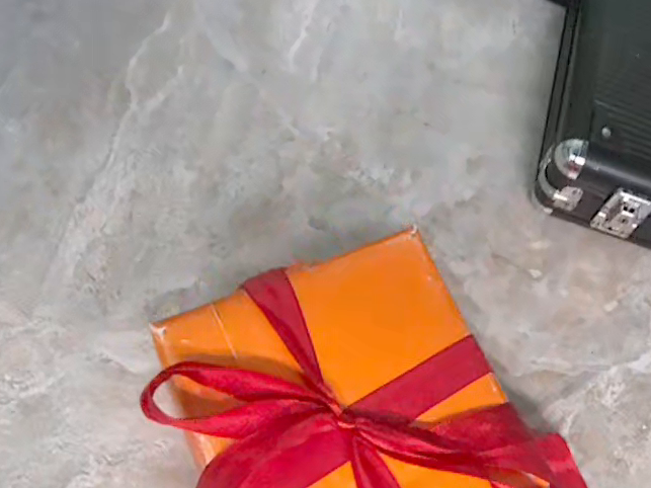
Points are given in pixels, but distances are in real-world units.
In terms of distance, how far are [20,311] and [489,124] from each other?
0.990 feet

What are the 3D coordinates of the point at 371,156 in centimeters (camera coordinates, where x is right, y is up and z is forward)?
(3.3, 5.1, 45.3)

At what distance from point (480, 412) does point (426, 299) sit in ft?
0.190

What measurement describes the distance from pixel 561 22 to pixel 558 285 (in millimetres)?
202

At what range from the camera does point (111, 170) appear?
1.427 feet

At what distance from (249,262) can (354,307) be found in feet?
0.362

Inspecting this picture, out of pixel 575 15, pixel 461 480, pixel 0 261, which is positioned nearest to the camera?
pixel 461 480

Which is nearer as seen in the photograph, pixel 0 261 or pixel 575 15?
pixel 0 261

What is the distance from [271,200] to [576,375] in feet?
0.696

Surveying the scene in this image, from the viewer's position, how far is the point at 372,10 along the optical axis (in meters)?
0.502

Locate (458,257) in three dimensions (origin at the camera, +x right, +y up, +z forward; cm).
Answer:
(8.6, -0.9, 42.5)

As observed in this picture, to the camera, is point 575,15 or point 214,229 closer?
point 214,229

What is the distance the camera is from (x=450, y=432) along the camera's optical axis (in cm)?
29.4

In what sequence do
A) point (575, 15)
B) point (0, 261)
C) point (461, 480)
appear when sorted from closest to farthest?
1. point (461, 480)
2. point (0, 261)
3. point (575, 15)

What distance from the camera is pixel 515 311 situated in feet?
1.351

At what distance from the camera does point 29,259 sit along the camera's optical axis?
40.9 centimetres

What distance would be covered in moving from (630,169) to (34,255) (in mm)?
337

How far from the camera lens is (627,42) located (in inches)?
16.65

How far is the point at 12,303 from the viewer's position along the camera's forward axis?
39.8 cm

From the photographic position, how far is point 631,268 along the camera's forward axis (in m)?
0.427

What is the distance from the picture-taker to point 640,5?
43.7cm

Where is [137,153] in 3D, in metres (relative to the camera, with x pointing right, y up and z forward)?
(-0.105, 0.047, 0.441)

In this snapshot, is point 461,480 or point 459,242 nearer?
point 461,480
